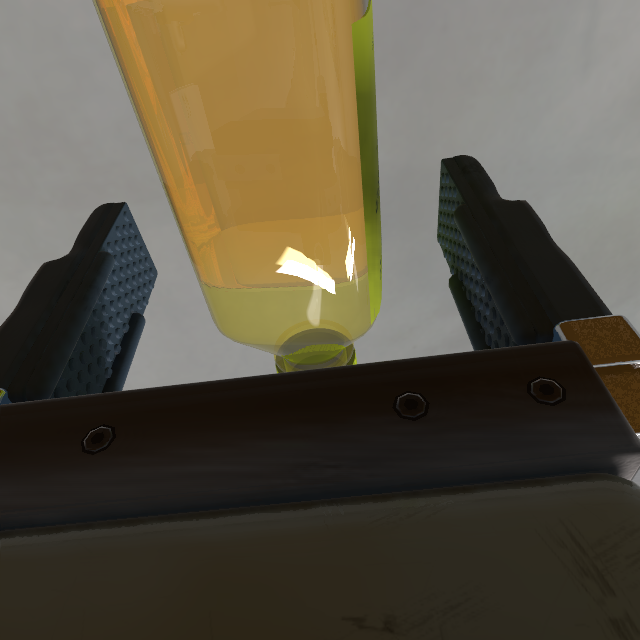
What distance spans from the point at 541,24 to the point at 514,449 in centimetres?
41.4

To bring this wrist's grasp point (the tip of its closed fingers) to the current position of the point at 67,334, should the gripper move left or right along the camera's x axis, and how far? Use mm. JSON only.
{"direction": "left", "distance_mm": 44}

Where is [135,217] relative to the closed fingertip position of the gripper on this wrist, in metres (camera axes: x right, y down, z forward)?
(-0.142, -0.052, 0.235)

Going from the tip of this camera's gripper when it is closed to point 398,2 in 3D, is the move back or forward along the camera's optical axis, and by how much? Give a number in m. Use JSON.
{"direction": "forward", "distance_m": 0.178}

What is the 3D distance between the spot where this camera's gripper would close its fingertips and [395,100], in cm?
27.2

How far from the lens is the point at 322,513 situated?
0.053 meters

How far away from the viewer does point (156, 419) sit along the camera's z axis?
0.217ft

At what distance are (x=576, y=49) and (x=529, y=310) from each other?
399mm

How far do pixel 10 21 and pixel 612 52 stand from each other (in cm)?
44.3

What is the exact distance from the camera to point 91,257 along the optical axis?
12.1cm

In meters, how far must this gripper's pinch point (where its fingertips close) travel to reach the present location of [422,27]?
0.277

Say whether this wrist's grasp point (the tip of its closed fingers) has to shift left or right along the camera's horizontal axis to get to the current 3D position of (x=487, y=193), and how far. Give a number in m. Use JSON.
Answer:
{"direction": "right", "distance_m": 0.053}

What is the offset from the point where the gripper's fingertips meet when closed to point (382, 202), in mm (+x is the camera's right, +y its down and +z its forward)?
(67, -75, 278)

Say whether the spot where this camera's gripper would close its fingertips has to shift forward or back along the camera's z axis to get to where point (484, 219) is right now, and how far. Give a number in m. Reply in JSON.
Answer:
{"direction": "back", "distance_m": 0.039}

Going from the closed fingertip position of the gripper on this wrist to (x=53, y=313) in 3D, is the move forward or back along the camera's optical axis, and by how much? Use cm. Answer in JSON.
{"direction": "back", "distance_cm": 4.5}

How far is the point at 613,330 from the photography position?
79 mm

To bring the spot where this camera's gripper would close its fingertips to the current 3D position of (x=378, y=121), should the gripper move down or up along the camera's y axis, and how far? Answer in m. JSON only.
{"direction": "up", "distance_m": 0.129}

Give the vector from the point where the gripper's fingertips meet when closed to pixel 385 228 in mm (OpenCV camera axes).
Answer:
(73, -55, 297)

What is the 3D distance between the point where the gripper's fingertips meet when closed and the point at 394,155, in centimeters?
28.4

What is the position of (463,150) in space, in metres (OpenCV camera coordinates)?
(0.126, -0.149, 0.413)
